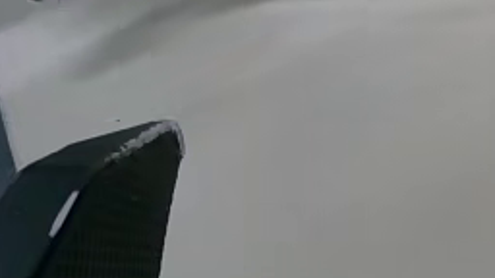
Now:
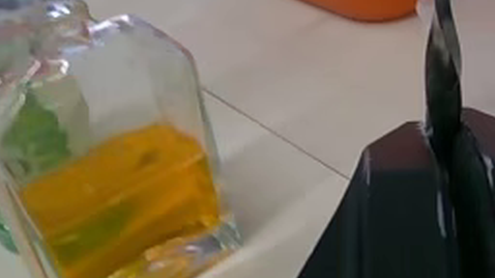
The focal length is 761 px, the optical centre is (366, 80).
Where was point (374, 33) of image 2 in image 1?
out of view
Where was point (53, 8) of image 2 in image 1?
out of view
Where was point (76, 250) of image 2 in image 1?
out of view
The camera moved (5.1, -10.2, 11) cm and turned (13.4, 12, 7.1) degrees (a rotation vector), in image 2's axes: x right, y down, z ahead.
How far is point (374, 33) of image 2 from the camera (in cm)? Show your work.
In image 1: out of view, so can't triangulate
Estimated depth ~ 55.2 cm
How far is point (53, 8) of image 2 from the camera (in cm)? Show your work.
In image 1: out of view, so can't triangulate
Estimated depth ~ 31.3 cm
